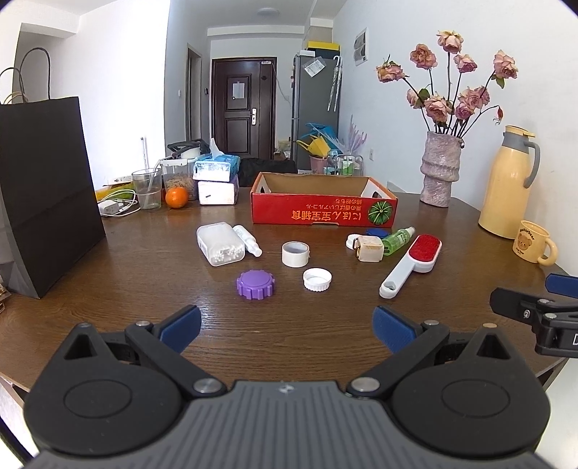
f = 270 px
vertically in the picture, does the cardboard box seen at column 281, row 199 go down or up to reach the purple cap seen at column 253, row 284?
down

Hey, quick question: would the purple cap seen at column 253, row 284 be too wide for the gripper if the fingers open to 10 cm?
Nope.

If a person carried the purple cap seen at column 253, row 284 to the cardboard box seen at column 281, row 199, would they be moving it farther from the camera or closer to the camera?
farther

